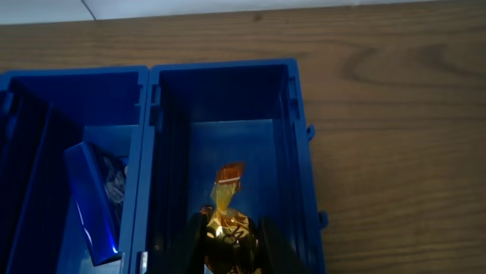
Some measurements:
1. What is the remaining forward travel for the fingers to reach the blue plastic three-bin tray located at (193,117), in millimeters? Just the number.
135
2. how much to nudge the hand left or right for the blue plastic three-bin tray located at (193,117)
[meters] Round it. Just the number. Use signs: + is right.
-0.05
